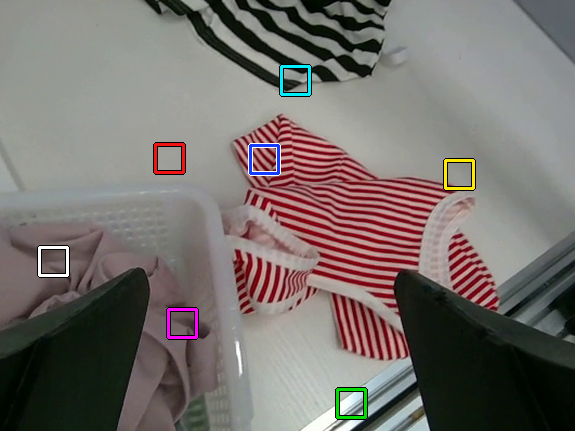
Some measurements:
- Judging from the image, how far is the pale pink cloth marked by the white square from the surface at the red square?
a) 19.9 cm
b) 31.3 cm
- a)
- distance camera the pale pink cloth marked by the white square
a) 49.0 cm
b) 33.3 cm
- b)
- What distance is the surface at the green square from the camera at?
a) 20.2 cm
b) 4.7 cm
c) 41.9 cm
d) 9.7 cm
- c)
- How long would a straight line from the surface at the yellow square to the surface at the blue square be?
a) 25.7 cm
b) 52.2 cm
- a)
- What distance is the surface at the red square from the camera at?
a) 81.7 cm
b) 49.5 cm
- b)
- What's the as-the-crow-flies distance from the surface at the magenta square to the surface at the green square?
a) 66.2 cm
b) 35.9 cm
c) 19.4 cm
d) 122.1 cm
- c)
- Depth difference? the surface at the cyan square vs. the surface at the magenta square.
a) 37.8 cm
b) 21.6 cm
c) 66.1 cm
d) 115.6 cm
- b)
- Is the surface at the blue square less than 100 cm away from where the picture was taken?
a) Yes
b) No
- a)
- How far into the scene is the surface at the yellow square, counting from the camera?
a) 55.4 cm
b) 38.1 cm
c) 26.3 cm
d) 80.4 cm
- a)
